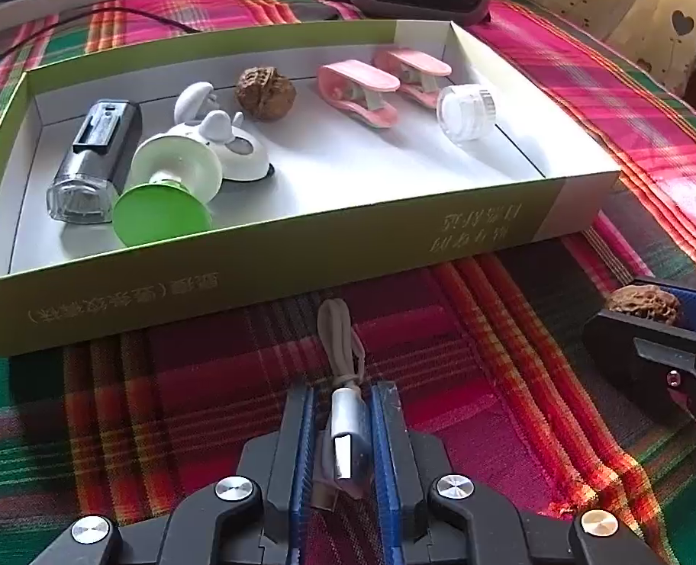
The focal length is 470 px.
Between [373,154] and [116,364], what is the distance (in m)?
0.14

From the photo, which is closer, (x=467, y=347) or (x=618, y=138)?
(x=467, y=347)

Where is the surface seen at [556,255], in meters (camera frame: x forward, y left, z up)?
(0.182, -0.087, 0.011)

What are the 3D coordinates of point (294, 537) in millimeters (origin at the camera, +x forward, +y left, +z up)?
(69, 9, -42)

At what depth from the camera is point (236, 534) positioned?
69mm

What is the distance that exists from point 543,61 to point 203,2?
0.29m

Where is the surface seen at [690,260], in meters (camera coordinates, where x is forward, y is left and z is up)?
(0.193, -0.174, 0.011)

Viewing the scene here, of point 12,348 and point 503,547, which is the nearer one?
point 503,547

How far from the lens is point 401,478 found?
79mm

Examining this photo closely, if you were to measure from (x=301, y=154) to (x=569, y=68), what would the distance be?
26.5cm

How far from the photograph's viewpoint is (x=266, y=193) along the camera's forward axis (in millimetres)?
182

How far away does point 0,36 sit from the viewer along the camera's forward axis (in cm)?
30.3

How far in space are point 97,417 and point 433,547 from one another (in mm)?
102

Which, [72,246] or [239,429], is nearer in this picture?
[239,429]

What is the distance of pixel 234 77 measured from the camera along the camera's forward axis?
229 mm

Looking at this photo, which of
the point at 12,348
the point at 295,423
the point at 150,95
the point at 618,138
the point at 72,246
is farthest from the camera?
the point at 618,138

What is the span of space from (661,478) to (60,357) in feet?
0.66

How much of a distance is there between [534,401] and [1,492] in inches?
6.55

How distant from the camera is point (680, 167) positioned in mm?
253

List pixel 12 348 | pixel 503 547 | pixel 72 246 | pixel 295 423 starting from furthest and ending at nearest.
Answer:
pixel 72 246 > pixel 12 348 > pixel 295 423 > pixel 503 547

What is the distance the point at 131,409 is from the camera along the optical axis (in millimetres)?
123

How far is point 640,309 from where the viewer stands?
13.5 cm

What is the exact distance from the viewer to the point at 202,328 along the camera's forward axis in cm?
14.3
